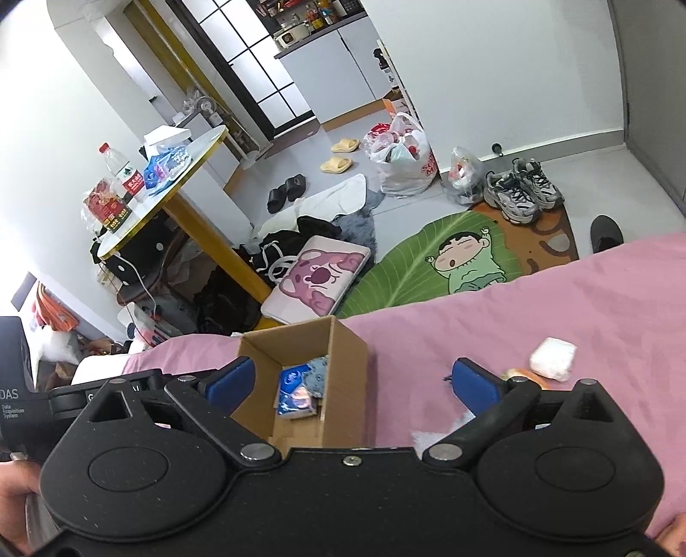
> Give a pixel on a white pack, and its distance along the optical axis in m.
(x=552, y=359), 0.27 m
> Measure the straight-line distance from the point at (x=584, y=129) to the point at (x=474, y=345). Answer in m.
1.23 m
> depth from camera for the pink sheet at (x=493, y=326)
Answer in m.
0.36 m
